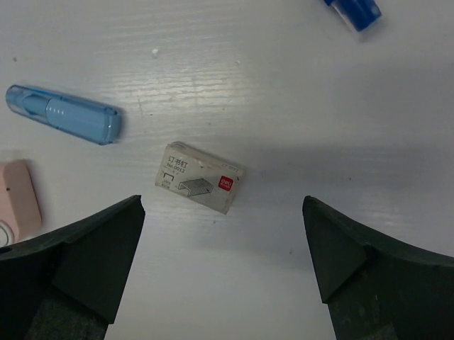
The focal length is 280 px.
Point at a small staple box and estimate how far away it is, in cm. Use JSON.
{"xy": [200, 177], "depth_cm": 18.2}
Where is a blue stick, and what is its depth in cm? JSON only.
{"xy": [64, 115], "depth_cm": 19.0}
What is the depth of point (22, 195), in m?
0.212
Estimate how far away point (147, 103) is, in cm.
19.2
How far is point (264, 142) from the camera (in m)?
0.186
